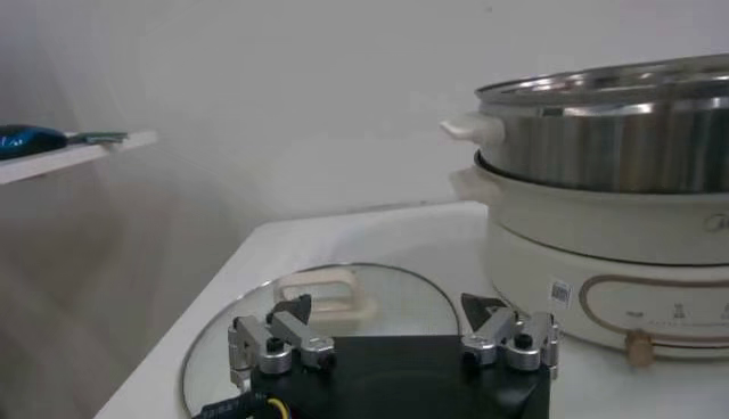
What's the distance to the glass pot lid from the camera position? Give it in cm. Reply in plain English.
In this image, the depth of the glass pot lid is roughly 38.1 centimetres.
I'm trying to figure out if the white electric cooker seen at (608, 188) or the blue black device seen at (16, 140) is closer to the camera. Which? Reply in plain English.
In the comparison between the white electric cooker seen at (608, 188) and the blue black device seen at (16, 140), the closer to the camera is the white electric cooker.
